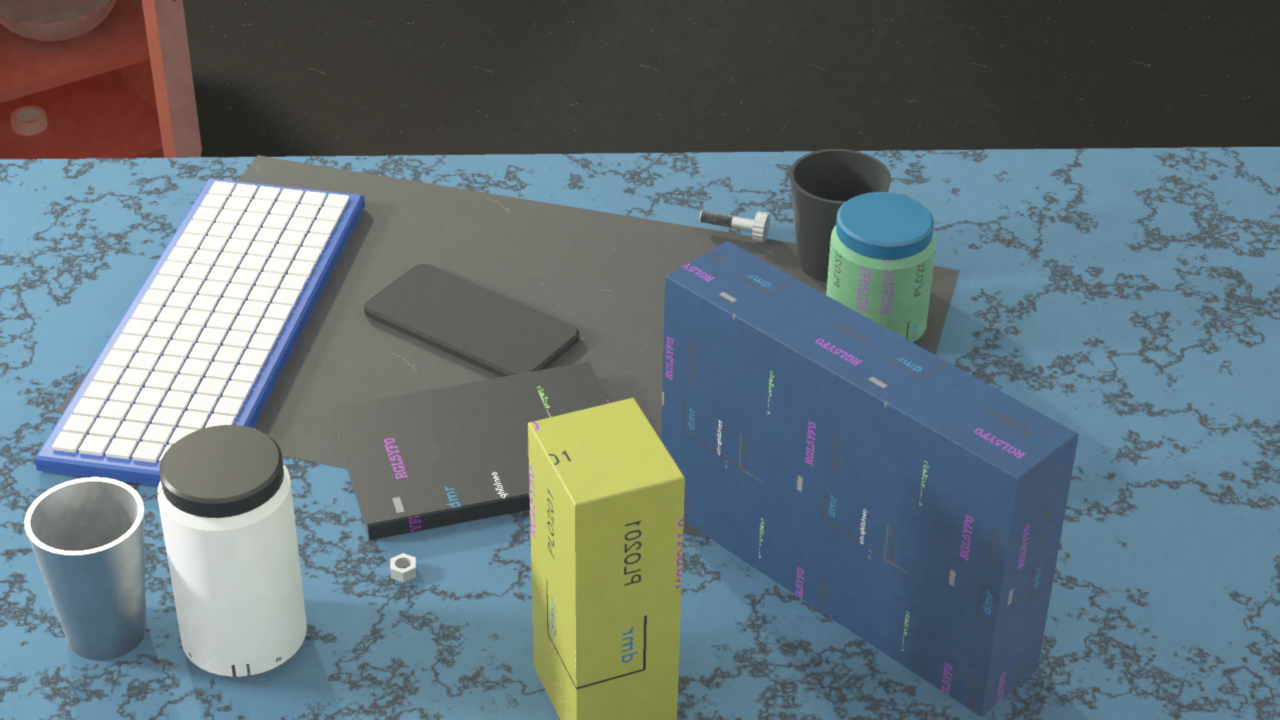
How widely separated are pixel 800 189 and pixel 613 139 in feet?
4.837

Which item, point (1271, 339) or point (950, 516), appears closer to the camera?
point (950, 516)

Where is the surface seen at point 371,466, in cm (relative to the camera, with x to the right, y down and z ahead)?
(-18.1, 7.2, 146.1)

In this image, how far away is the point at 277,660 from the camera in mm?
1320

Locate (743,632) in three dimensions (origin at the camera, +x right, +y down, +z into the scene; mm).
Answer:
(65, 171, 1359)

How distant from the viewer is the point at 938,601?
1.284 m

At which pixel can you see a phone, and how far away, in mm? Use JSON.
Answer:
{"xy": [471, 322], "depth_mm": 1602}

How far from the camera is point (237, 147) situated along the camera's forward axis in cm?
304.3

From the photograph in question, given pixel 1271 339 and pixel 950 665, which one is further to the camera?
pixel 1271 339

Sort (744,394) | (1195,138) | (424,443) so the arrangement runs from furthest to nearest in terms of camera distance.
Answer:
(1195,138) → (424,443) → (744,394)

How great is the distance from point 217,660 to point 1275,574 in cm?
67.8

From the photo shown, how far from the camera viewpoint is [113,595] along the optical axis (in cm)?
129.8

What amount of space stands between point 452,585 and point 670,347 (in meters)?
0.209

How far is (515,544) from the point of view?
1422 millimetres

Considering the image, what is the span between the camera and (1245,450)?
4.948ft

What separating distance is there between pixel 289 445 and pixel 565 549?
366 millimetres

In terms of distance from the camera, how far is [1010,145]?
10.082 ft

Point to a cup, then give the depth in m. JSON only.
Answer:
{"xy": [97, 577], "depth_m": 1.282}

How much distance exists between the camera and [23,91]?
283.9 centimetres
